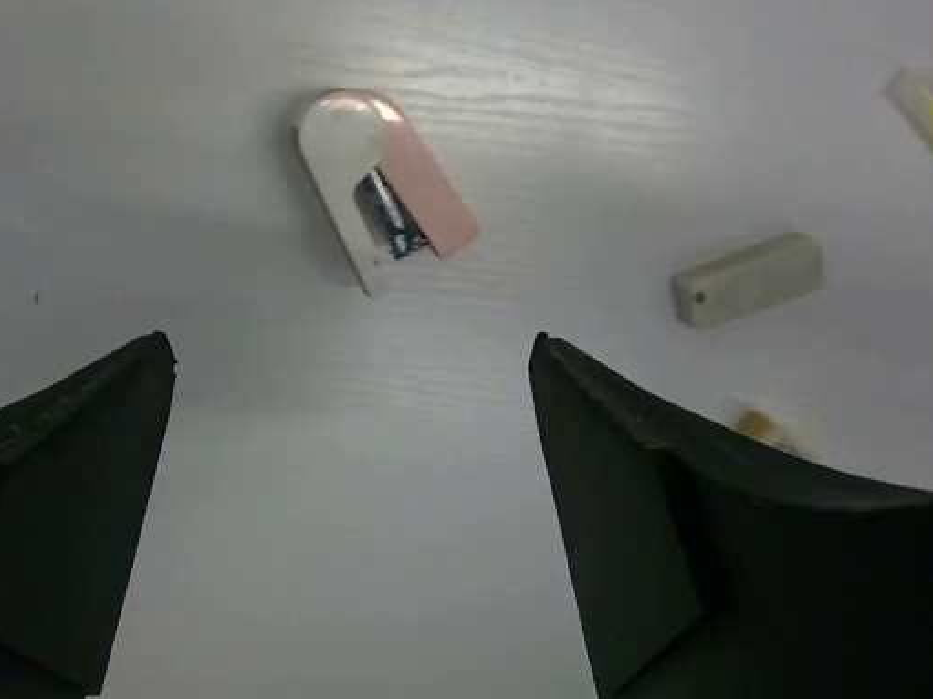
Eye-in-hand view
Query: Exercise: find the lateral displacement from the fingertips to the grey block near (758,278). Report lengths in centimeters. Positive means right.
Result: +14.7
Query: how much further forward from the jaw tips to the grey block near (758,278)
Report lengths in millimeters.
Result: 82
